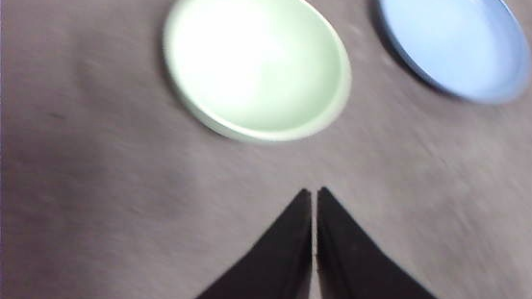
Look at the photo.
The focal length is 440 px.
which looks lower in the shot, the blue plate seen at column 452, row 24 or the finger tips The finger tips
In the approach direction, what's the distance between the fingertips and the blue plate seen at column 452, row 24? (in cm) Approx. 41.3 centimetres
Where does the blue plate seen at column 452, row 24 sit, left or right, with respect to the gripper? Right
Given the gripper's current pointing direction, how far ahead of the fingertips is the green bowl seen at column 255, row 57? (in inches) Approx. 10.4 inches
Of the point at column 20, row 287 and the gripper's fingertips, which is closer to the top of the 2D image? The gripper's fingertips
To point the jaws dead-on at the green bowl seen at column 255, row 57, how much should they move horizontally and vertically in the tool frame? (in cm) Left 5.3 centimetres and down 3.0 centimetres
